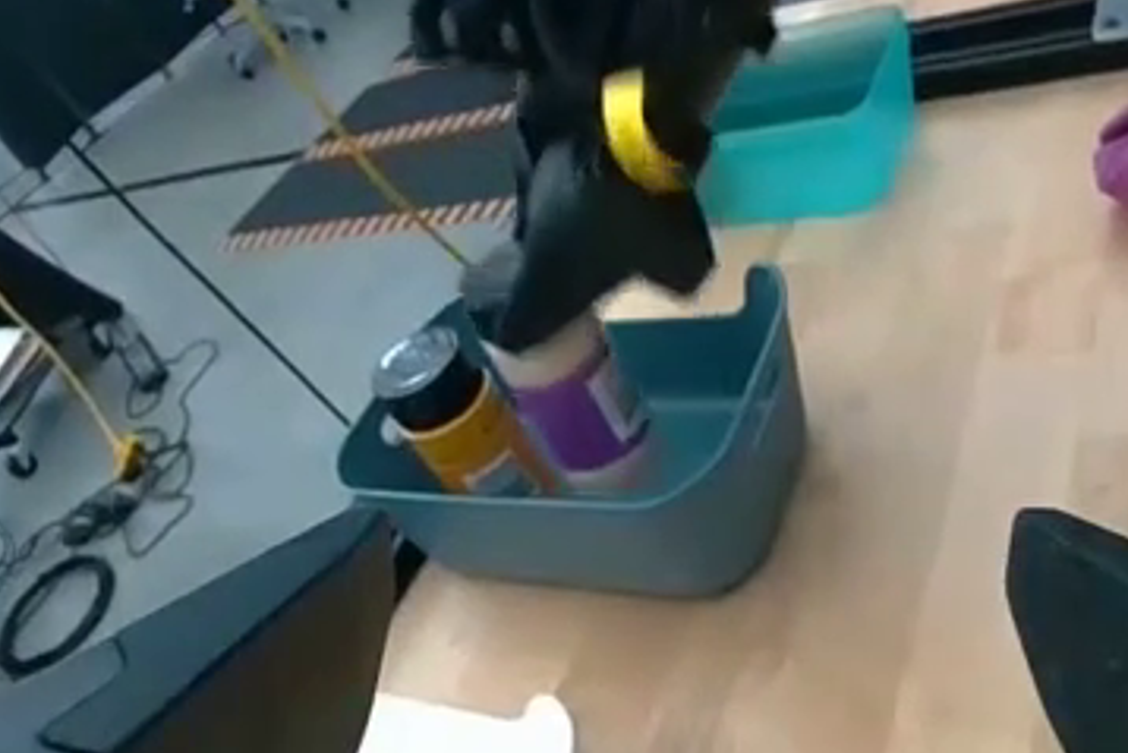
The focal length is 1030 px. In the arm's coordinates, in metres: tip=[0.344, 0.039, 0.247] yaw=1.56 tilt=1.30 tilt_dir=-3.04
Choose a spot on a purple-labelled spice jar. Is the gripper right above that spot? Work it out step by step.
Purple-labelled spice jar: at (578, 404)
Where the gripper would land: below the picture
Offset right in the picture: about -0.081 m
Offset up in the picture: about 0.244 m
Picture right, in the arm's axes = (cos(yaw), sin(yaw)) = (cos(1.56), sin(1.56)) = (0.011, 1.000)
Picture up, in the arm's axes = (-sin(yaw), cos(yaw)) = (-1.000, 0.011)
Move = offset right * picture right + offset up * picture up = -0.081 * (0.011, 1.000) + 0.244 * (-1.000, 0.011) = (-0.245, -0.078) m
New position = tip + move = (0.344, 0.039) + (-0.245, -0.078) = (0.099, -0.039) m
Length of the move = sqrt((-0.245)^2 + (-0.078)^2) = 0.257 m
Lined up (within 0.02 m)? 0.257 >= 0.02, so no
